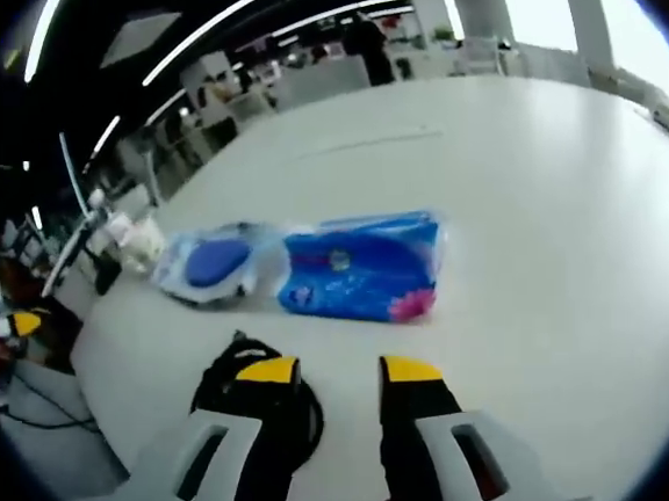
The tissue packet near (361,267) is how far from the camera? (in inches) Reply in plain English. The distance between the lens and the tissue packet near (361,267) is 7.9 in.
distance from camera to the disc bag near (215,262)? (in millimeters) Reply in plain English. The disc bag near (215,262) is at a depth of 271 mm.
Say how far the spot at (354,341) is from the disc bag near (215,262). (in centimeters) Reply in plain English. Measured point to point, the spot at (354,341) and the disc bag near (215,262) are 19.3 cm apart.
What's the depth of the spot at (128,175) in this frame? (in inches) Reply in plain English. From where the picture was taken, the spot at (128,175) is about 117.1 in away.
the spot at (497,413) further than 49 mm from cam yes
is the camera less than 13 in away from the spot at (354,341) yes
